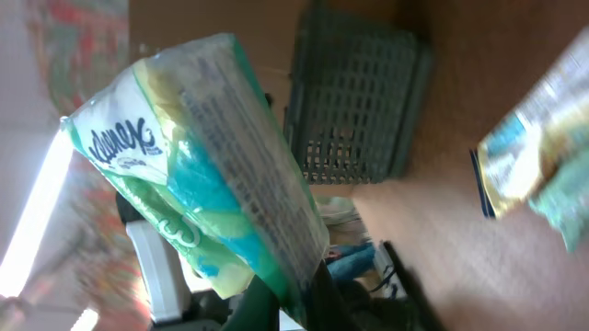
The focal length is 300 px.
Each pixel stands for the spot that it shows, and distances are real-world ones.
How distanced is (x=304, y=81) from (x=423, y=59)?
0.901 feet

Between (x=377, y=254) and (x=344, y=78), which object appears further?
(x=377, y=254)

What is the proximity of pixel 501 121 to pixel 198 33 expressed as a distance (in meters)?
0.845

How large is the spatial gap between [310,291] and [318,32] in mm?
586

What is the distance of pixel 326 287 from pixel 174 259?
48.9 cm

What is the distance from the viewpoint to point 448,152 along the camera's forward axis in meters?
0.548

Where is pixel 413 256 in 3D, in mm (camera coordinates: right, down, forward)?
(253, 191, 617)

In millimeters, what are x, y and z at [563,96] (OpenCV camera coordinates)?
(314, -79, 342)

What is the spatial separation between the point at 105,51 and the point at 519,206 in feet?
11.260

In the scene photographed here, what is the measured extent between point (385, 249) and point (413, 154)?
9.23 inches

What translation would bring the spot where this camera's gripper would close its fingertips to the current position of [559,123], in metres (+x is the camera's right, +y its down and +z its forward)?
(0.309, -0.082, 0.247)

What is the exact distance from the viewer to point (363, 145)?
690 millimetres

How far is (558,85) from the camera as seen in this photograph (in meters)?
0.352

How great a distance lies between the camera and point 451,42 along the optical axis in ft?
1.913

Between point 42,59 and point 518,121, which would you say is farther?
point 42,59

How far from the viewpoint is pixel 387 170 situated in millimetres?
725

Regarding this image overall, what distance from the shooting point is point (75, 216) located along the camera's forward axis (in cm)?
334.0

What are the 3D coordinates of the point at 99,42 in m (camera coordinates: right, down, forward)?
(-1.826, -1.158, 2.813)

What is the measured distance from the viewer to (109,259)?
3515 millimetres

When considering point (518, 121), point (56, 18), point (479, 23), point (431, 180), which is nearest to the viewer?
point (518, 121)

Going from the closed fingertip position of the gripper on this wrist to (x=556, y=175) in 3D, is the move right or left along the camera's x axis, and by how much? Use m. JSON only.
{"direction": "right", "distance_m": 0.304}

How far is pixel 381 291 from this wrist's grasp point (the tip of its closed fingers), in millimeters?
646

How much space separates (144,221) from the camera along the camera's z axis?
47.1 cm

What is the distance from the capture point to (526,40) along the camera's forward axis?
40.9 cm

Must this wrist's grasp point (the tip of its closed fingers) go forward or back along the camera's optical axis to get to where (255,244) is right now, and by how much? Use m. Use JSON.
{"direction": "back", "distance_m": 0.021}

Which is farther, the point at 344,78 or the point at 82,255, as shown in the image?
the point at 82,255

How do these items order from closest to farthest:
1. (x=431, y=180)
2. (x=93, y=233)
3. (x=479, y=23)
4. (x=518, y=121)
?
(x=518, y=121)
(x=479, y=23)
(x=431, y=180)
(x=93, y=233)
